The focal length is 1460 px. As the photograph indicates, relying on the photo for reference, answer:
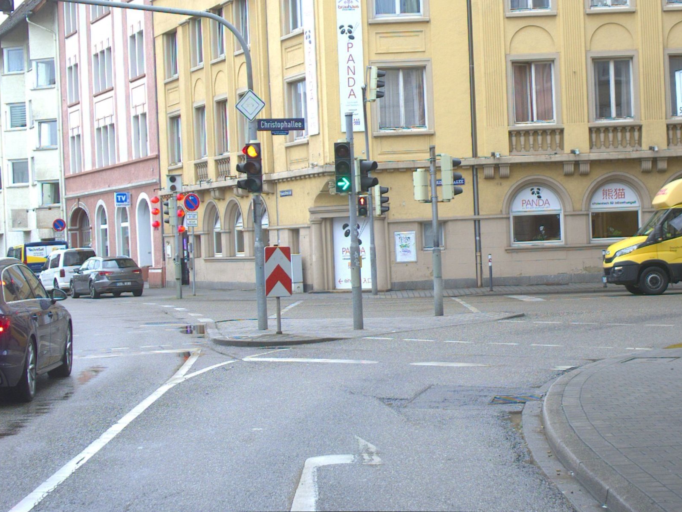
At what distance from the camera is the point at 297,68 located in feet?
150

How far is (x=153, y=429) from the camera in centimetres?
1178

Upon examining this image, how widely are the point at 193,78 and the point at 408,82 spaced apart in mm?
13764

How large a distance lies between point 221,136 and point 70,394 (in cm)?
3756

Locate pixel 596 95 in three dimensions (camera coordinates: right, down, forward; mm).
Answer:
(7432, -4645, 42457)

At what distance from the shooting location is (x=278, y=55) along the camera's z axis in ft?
153

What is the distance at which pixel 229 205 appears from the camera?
52.9m

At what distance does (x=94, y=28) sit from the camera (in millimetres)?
67492

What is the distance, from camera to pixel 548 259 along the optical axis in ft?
141

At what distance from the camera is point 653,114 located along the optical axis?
42.5 m

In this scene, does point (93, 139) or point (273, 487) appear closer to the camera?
point (273, 487)

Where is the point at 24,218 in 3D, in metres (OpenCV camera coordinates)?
(-17.11, -2.00, 79.11)

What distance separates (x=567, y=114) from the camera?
141 ft

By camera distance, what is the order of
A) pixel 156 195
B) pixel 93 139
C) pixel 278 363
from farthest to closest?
pixel 93 139, pixel 156 195, pixel 278 363

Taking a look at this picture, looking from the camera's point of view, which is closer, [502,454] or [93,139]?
[502,454]

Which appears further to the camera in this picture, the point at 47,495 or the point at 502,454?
the point at 502,454

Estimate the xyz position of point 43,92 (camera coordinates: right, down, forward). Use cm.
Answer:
(-1587, -866, 7801)

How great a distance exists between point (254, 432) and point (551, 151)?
32151 millimetres

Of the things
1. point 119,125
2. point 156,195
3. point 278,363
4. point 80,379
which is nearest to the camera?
point 80,379

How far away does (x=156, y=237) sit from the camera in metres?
60.9

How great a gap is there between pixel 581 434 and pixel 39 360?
5.76 m

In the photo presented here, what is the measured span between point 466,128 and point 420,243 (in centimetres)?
364

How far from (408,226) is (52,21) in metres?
34.6
